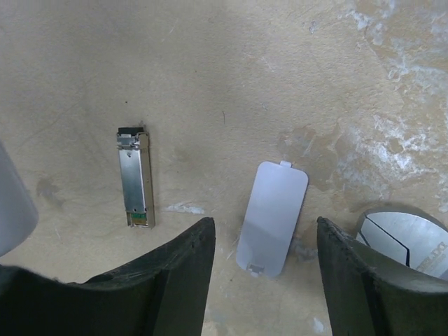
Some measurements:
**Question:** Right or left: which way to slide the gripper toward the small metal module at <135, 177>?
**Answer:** left

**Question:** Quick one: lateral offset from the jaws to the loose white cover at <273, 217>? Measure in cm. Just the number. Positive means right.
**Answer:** 0.4

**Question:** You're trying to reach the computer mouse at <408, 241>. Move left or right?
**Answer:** right

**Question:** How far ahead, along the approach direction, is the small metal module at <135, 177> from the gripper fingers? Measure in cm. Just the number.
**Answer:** 3.1

